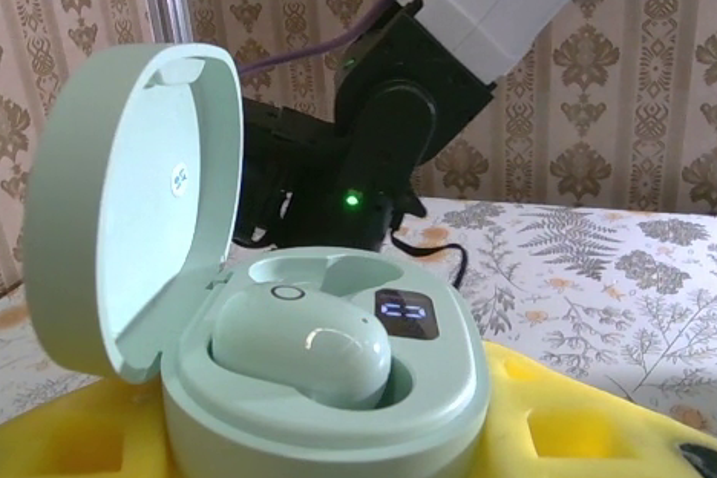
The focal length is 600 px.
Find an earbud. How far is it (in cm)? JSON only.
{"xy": [308, 340], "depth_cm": 6.5}
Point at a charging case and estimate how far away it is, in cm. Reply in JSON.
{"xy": [132, 202], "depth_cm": 7.9}
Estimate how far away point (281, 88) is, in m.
0.83
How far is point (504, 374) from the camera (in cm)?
7.5
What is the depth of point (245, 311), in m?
0.07
